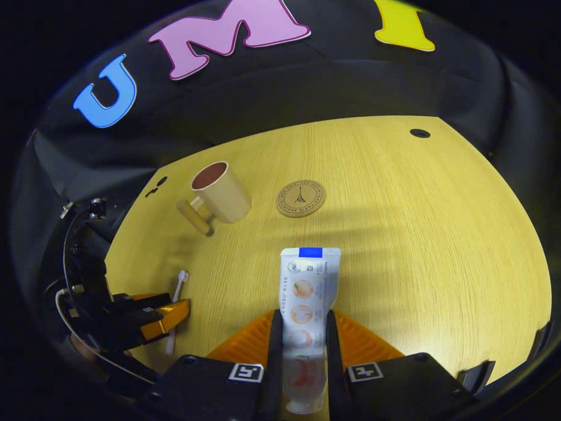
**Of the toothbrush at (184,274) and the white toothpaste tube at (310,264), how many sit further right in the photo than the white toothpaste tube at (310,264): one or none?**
none

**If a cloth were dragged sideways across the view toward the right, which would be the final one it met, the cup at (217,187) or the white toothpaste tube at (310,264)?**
the white toothpaste tube

